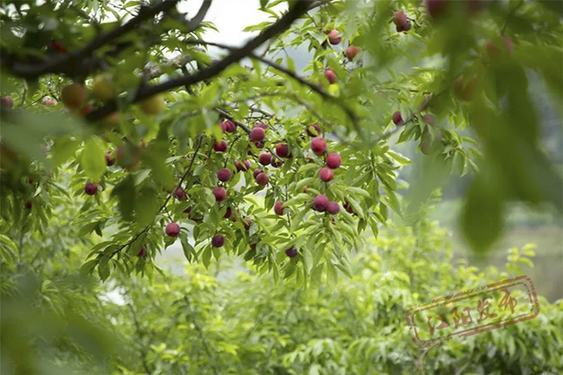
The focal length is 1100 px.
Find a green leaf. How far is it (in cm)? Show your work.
Pixel: (93, 159)
Opposite edges: (93, 136), (94, 180)
Apparent size = √((94 - 93)² + (180 - 136)²) = 44 px
Actual size ≈ 7.0 cm
Distance = focal length · actual size / apparent size = 1100 · 7.0 / 44 = 175.0 cm
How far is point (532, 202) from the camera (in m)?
1.21
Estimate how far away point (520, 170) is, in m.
1.22
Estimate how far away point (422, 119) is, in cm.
261.0
